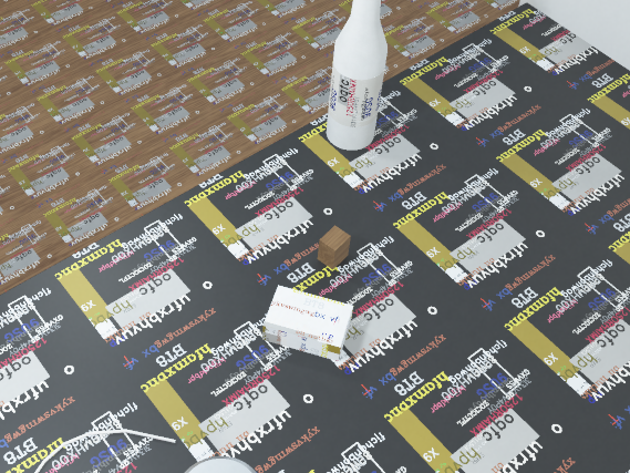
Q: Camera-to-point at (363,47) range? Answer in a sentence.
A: Relative to the camera, the point at (363,47) sits at a depth of 0.974 m.
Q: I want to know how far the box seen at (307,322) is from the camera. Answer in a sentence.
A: The box seen at (307,322) is at a depth of 0.901 m.
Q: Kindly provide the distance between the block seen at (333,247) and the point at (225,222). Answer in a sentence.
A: In the real scene, the block seen at (333,247) and the point at (225,222) are separated by 0.139 m, point to point.
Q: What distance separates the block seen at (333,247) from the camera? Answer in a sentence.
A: The distance between the camera and the block seen at (333,247) comes out to 0.955 m.
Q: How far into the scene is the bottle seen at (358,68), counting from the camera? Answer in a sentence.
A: The camera is separated from the bottle seen at (358,68) by 0.989 m.
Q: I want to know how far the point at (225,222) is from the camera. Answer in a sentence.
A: Along the camera's viewing axis, the point at (225,222) is 1.012 m out.
